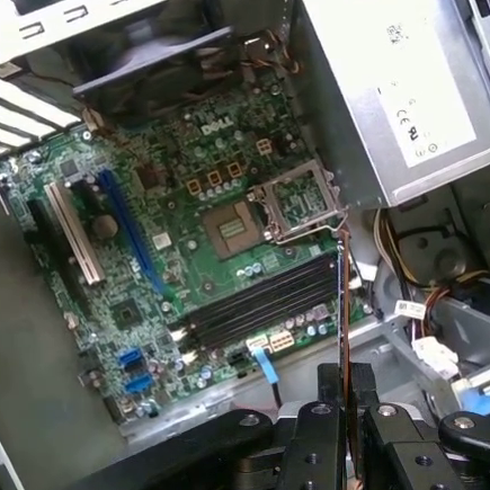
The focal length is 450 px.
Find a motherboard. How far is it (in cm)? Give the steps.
Position in the image: (178, 232)
Opposite edges: (56, 296), (329, 180)
Apparent size = sqrt((329 - 56)**2 + (296 - 180)**2) = 297 px
Actual size ~ 24.8 cm
Depth = focal length * actual size / apparent size = 450 * 24.8 / 297 = 37.6 cm
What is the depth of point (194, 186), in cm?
37.0
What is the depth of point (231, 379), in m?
0.394
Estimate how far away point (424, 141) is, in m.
0.244
